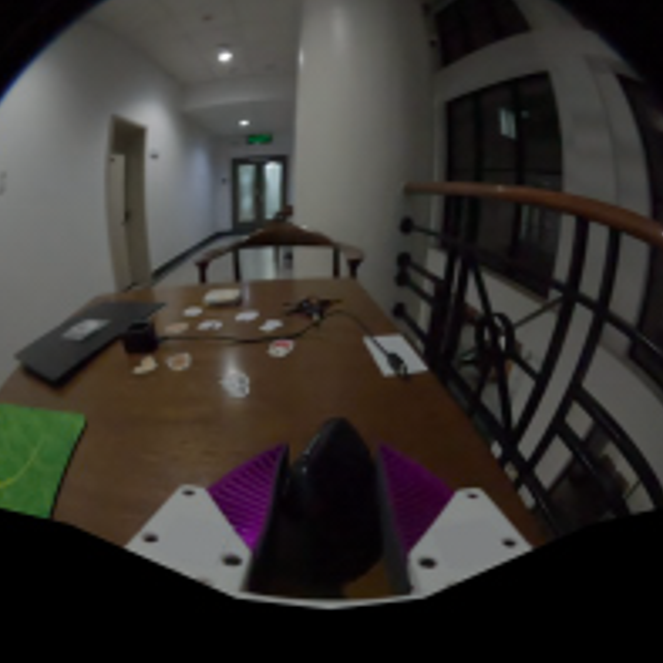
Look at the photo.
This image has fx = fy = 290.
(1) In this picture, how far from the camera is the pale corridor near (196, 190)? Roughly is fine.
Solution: 461 cm
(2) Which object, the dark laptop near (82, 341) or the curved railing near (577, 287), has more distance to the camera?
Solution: The curved railing
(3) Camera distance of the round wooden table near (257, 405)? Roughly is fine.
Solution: 28 cm
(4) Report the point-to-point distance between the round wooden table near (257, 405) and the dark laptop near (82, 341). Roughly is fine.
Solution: 36 cm
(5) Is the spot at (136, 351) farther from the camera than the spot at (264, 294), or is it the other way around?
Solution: The spot at (264, 294)
